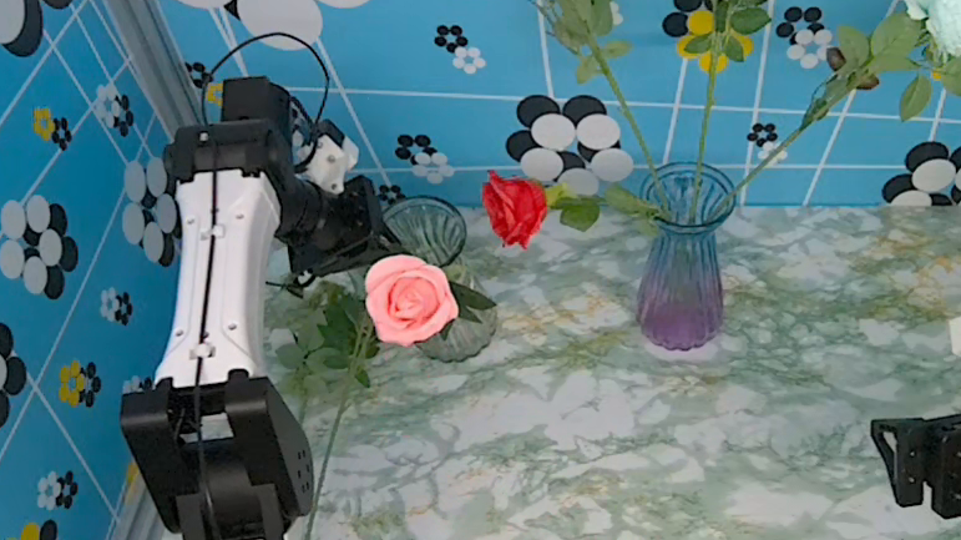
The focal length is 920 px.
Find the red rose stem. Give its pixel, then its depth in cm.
(585, 211), 88.4 cm
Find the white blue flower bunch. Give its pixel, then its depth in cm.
(945, 26), 75.2 cm
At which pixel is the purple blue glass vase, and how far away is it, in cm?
(683, 283), 107.7 cm
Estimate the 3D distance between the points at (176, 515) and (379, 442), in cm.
40.9
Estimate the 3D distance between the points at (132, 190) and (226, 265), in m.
0.499
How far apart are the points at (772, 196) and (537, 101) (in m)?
0.343
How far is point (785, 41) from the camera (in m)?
1.066
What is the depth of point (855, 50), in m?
0.816
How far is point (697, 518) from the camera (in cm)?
96.2
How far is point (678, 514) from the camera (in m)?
0.964
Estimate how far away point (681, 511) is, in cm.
96.5
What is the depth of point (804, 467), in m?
0.998
